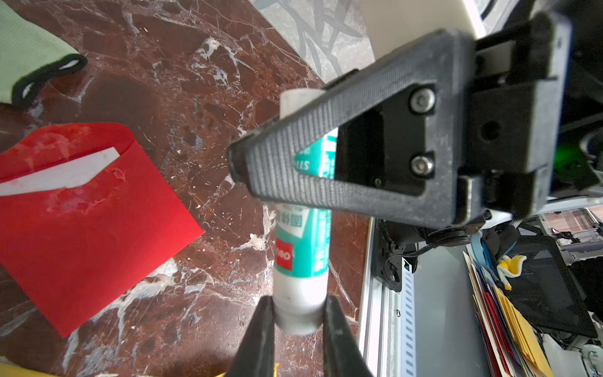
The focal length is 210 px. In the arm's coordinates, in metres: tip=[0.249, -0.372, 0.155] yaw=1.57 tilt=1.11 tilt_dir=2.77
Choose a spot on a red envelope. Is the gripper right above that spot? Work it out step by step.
Red envelope: pixel (89, 237)
Where the gripper would land: (209, 312)
Offset right in the image ≈ -0.103 m
Offset up in the image ≈ 0.047 m
Image right, in the arm's axes = (cos(yaw), sin(yaw)) = (cos(1.57), sin(1.57)) = (0.001, 1.000)
Image up, in the arm's axes = (-sin(yaw), cos(yaw)) = (-1.000, 0.001)
Move = offset right * image right + offset up * image up = -0.103 * (0.001, 1.000) + 0.047 * (-1.000, 0.001) = (-0.047, -0.103) m
Target = tip + move = (0.249, -0.372) + (-0.047, -0.103) = (0.202, -0.475) m
Distance to move = sqrt((-0.047)^2 + (-0.103)^2) = 0.113 m
Lined up (within 0.02 m)? 0.113 >= 0.02, so no
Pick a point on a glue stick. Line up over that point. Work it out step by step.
Glue stick: pixel (300, 271)
Where the gripper would land: (209, 312)
Offset right in the image ≈ -0.015 m, after correcting for the viewing angle (in raw pixels, the point is right of the landing spot)
Offset up in the image ≈ 0.010 m
Image right, in the arm's axes = (cos(yaw), sin(yaw)) = (cos(1.57), sin(1.57)) = (0.001, 1.000)
Image up, in the arm's axes = (-sin(yaw), cos(yaw)) = (-1.000, 0.001)
Move = offset right * image right + offset up * image up = -0.015 * (0.001, 1.000) + 0.010 * (-1.000, 0.001) = (-0.010, -0.015) m
Target = tip + move = (0.249, -0.372) + (-0.010, -0.015) = (0.239, -0.387) m
Distance to move = sqrt((-0.010)^2 + (-0.015)^2) = 0.018 m
Lined up before moving (within 0.02 m)? 0.018 < 0.02, so yes
